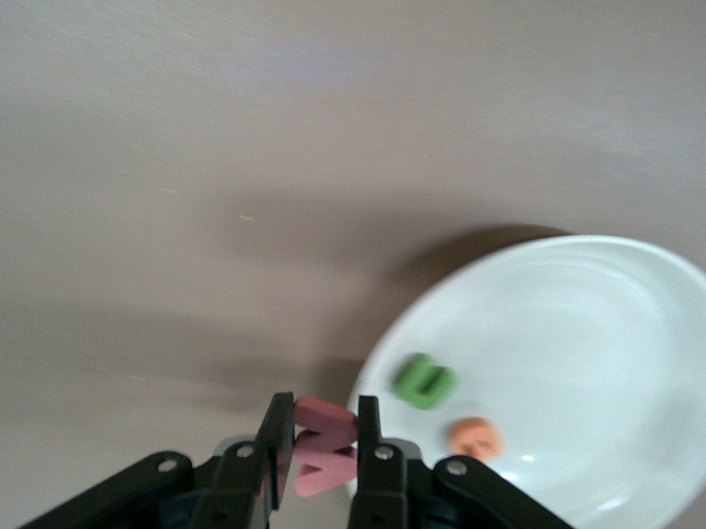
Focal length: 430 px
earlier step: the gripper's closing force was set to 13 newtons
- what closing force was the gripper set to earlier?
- it was set to 13 newtons.
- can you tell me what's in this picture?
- a black gripper holds a pink letter-shaped piece beside a white plate with a green piece and an orange piece on it.
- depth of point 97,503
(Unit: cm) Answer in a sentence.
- The distance between the lens and point 97,503 is 9.6 centimeters.
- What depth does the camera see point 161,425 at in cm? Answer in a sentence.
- The distance from the camera to point 161,425 is 21.0 centimeters.
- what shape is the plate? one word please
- round
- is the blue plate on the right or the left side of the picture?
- it's on the right, but it's white
